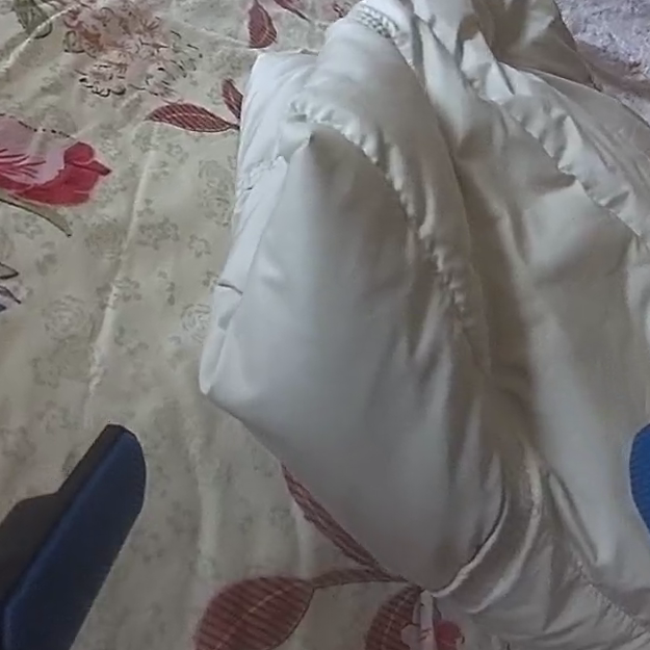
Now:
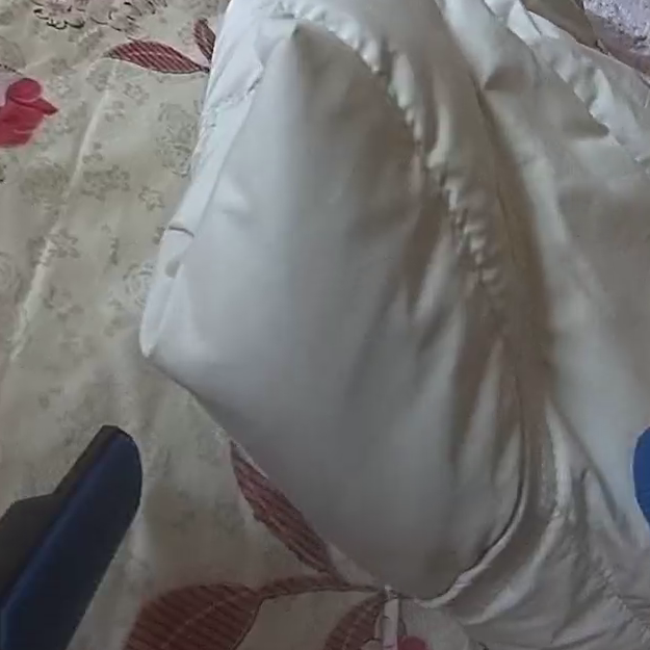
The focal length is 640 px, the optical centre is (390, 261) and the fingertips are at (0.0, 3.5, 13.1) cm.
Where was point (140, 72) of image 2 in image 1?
[179, 132]
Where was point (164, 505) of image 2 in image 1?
[228, 510]
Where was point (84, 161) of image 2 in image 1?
[138, 216]
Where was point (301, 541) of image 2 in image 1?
[345, 539]
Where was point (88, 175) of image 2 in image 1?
[143, 227]
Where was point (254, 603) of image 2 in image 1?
[307, 592]
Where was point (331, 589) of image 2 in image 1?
[373, 580]
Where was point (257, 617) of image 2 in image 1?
[310, 604]
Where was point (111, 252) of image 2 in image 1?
[168, 294]
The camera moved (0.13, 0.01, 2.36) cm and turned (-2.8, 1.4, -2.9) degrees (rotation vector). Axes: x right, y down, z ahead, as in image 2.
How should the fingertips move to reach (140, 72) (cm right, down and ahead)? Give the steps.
Match in image 1: (179, 132)
Lens distortion: too large to triangulate
Depth ≈ 17.0 cm
Right of the camera ≈ -7.2 cm
Down from the camera ≈ -5.5 cm
Offset = (right, down, depth) − fingertips = (-7.2, -5.5, 17.0) − (0.0, 3.5, 13.1) = (-7.2, -9.0, 3.9) cm
Between the fingers? no
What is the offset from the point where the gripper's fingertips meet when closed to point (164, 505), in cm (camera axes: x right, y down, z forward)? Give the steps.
Match in image 1: (228, 510)
Lens distortion: too large to triangulate
Depth ≈ 11.8 cm
Right of the camera ≈ -4.6 cm
Down from the camera ≈ 5.0 cm
Offset = (right, down, depth) − fingertips = (-4.6, 5.0, 11.8) − (0.0, 3.5, 13.1) = (-4.6, 1.5, -1.3) cm
Between the fingers? maybe
